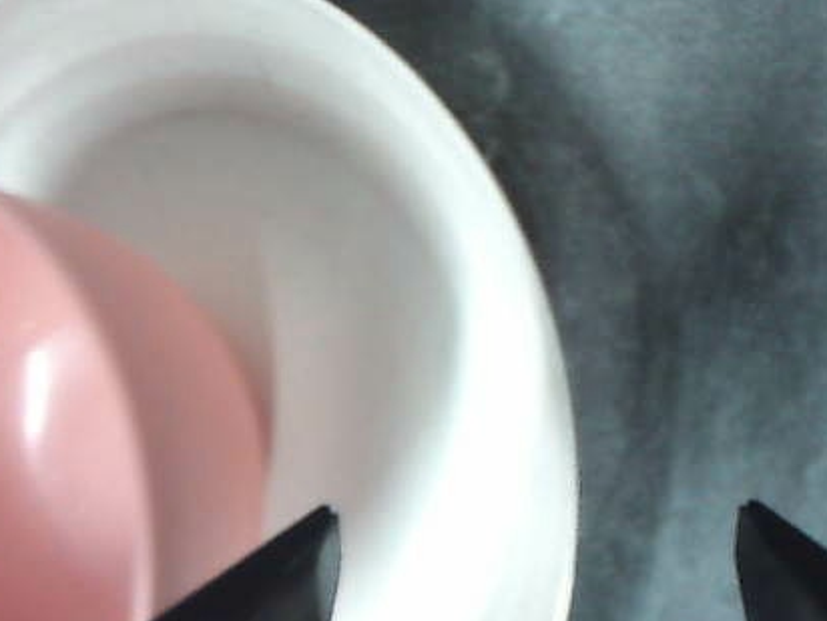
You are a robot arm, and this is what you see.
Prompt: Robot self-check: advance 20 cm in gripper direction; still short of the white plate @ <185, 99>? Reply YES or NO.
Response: NO

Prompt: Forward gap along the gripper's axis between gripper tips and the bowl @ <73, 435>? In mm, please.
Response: Only counting the approach direction, the bowl @ <73, 435> is forward of the fingertip plane by 82 mm.

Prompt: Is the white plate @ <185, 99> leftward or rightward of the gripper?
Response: To line up with the white plate @ <185, 99>, the gripper must shift left.

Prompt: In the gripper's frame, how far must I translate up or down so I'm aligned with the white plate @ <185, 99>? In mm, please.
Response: The up/down move of the end effector in its own frame that lines it up with the white plate @ <185, 99> is 44 mm up.

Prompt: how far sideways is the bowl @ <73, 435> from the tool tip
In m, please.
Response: To line the gripper up with the bowl @ <73, 435>, it needs to move 0.107 m left.

